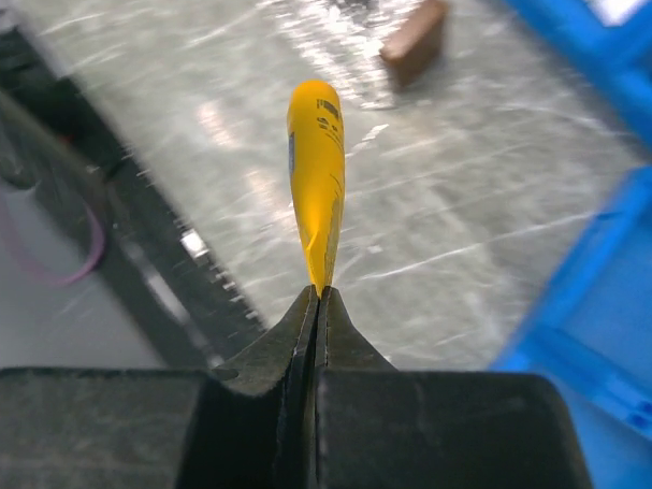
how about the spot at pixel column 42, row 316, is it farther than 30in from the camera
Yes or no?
No
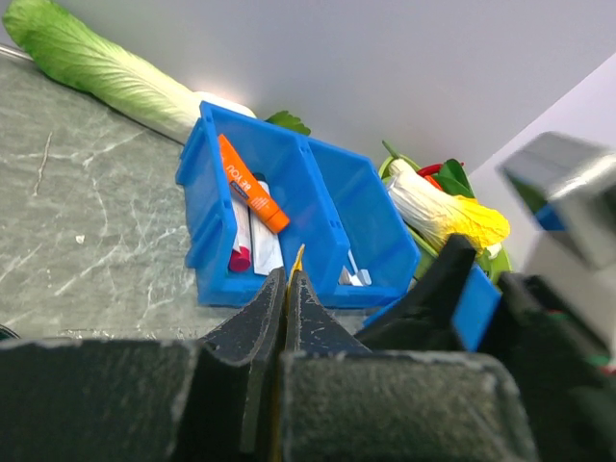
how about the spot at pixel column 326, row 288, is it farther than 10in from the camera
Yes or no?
Yes
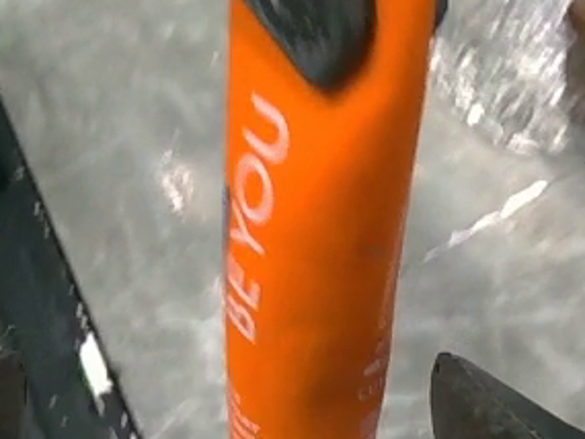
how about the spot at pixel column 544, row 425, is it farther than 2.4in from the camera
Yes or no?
Yes
